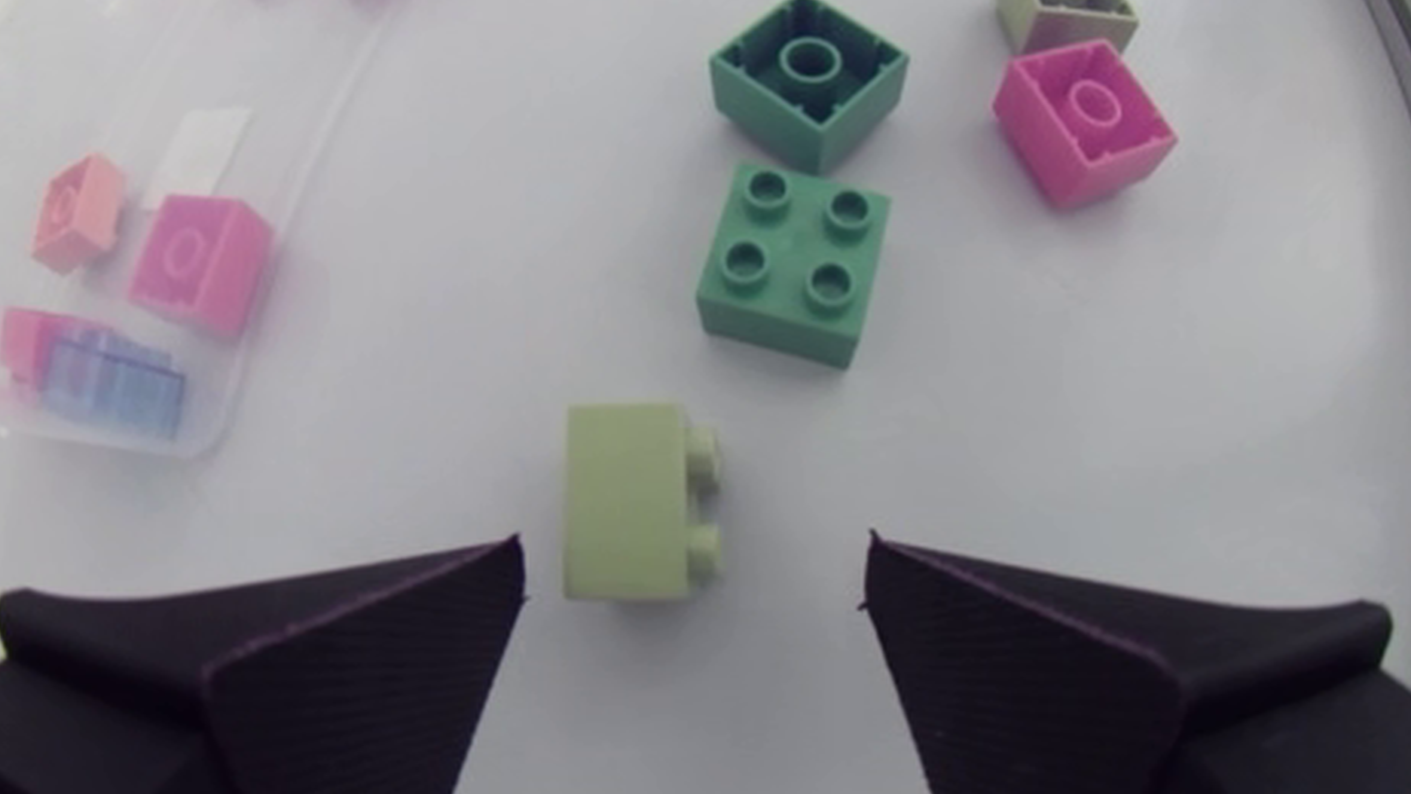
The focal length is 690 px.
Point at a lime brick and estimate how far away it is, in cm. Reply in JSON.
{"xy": [636, 502], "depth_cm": 10.6}
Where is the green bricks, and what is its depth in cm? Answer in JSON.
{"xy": [798, 267], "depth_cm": 12.6}
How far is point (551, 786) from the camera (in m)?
0.121
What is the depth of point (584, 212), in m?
0.155
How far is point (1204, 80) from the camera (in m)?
0.151
